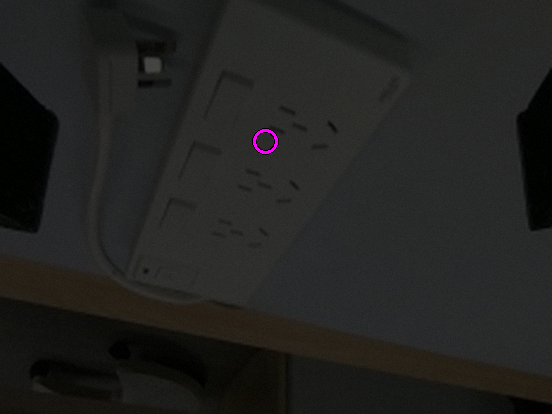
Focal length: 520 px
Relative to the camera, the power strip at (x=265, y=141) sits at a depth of 254 millimetres.
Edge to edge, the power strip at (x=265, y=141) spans 83 millimetres.
